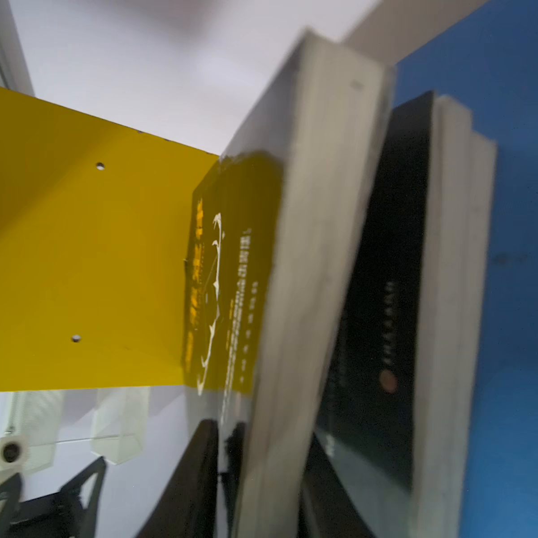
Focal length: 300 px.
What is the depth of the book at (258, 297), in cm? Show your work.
Physical size: about 8.8 cm
Opposite edges: (227, 438), (317, 36)
Apparent size = sqrt((317 - 227)^2 + (438 - 36)^2) = 412 px
Distance from the camera = focal length * physical size / apparent size = 300 * 8.8 / 412 = 6.4 cm
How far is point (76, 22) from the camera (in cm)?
25.2
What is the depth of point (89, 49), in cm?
27.8
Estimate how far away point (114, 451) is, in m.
0.619
